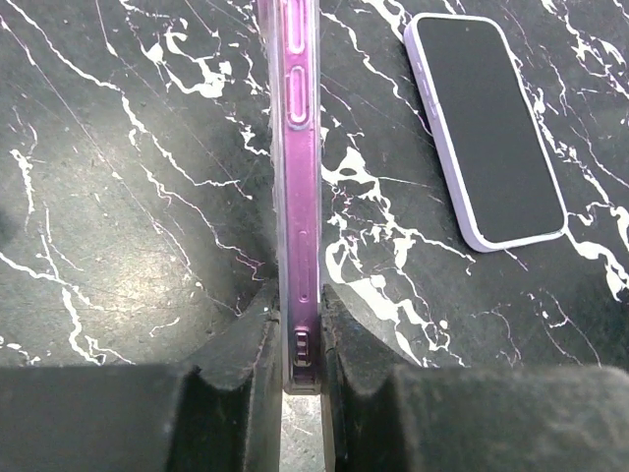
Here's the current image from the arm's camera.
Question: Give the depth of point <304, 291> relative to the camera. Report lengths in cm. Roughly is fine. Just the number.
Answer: 12

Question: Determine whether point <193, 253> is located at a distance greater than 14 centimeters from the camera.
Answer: yes

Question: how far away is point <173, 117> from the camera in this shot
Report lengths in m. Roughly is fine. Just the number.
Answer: 0.20

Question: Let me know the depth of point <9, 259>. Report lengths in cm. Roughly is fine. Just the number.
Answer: 16

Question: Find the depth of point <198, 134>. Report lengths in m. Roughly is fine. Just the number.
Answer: 0.20

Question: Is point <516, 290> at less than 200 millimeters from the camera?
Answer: no

